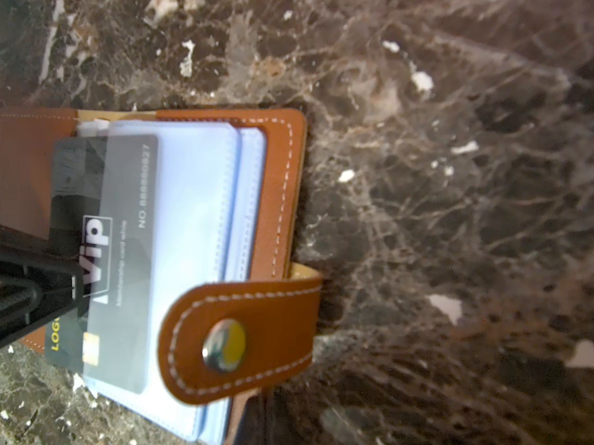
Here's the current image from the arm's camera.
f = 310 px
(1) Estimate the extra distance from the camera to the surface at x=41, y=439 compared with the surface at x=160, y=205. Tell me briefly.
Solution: Estimated 3.6 centimetres.
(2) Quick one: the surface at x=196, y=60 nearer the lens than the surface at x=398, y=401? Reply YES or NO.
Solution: NO
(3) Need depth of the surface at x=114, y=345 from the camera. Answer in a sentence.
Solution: Its depth is about 10.3 centimetres.
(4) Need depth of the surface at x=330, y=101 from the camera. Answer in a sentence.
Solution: The depth is 9.4 centimetres.
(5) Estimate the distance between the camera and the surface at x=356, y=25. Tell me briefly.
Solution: 9.3 centimetres.
